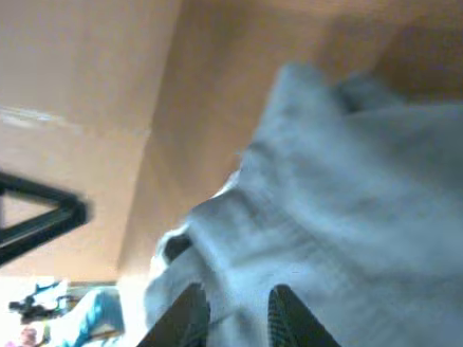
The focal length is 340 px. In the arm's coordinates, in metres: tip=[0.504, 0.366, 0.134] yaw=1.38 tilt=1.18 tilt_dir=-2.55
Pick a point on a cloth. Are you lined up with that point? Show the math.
Cloth: pixel (399, 208)
Where the gripper would land if it went straight down: (415, 293)
Offset right in the picture ≈ 0.000 m
Offset up in the picture ≈ 0.034 m
Picture right, in the arm's axes = (cos(yaw), sin(yaw)) = (cos(1.38), sin(1.38)) = (0.190, 0.982)
Picture up, in the arm's axes = (-sin(yaw), cos(yaw)) = (-0.982, 0.190)
Move = offset right · picture right + offset up · picture up = 0.000 · (0.190, 0.982) + 0.034 · (-0.982, 0.190) = (-0.033, 0.006) m
Target = tip + move = (0.504, 0.366) + (-0.033, 0.006) = (0.471, 0.372) m
Length of the move = √((-0.033)² + 0.006²) = 0.034 m
Lined up (within 0.02 m)? 0.034 ≥ 0.02, so no
